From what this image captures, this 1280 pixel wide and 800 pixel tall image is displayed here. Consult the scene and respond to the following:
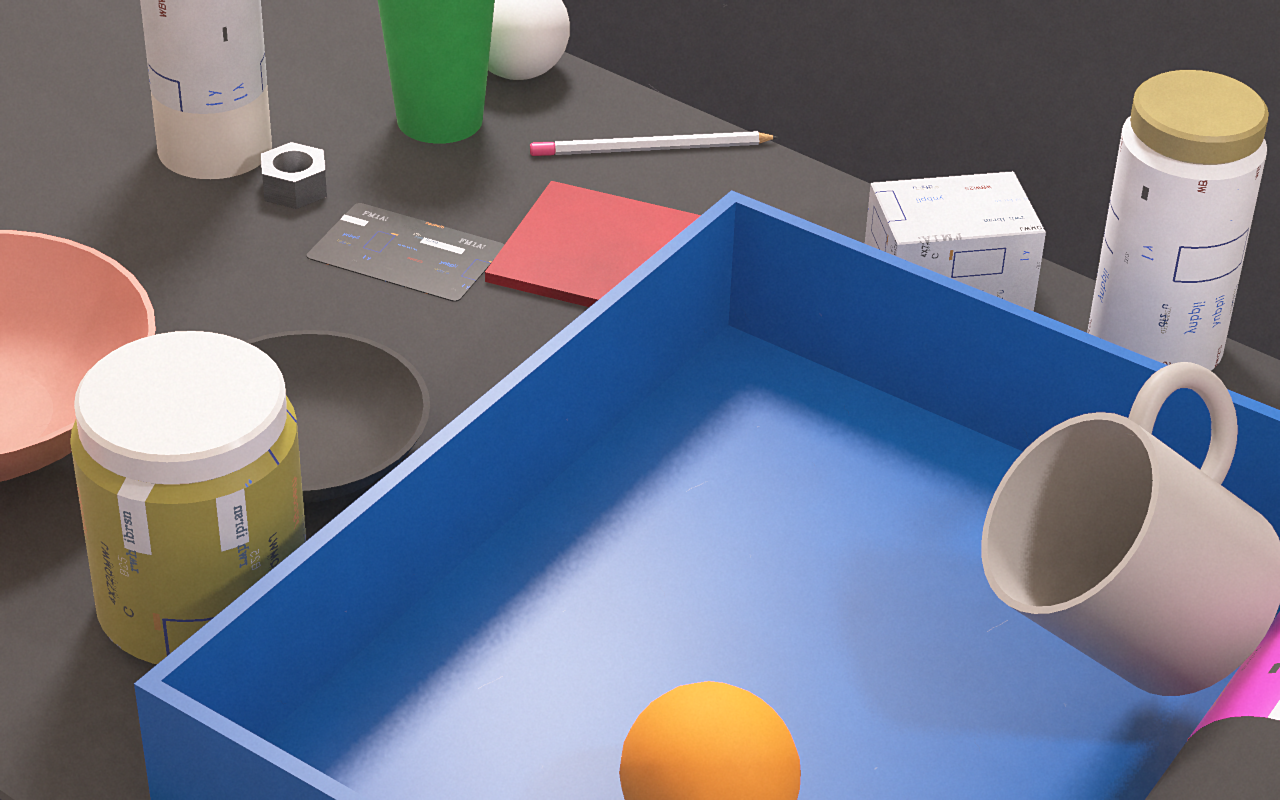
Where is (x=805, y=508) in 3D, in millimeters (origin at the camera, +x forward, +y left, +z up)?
(1104, -73, -48)

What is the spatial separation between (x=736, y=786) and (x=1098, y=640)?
5.90 inches

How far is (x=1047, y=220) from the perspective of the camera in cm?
151.2

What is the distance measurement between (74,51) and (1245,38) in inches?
25.48

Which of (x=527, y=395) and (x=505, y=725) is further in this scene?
(x=527, y=395)

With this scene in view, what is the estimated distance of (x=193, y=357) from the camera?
0.996 meters

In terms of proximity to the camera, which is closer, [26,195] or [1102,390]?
[1102,390]

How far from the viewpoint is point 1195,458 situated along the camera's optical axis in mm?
1082

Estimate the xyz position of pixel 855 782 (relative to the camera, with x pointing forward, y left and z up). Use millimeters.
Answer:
(978, -84, -150)

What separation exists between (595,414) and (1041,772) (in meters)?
0.267

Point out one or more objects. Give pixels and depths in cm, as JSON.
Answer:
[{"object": "box", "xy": [962, 231], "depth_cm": 119.1}, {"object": "pencil", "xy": [648, 143], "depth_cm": 132.7}]

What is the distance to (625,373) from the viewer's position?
1.134 meters

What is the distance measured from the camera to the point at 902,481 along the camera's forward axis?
3.674 feet

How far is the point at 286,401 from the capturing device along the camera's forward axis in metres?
1.004

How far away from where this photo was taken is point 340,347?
3.775 feet

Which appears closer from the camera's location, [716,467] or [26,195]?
[716,467]

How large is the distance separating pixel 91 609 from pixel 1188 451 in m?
0.474

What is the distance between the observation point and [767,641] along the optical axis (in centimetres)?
103.8
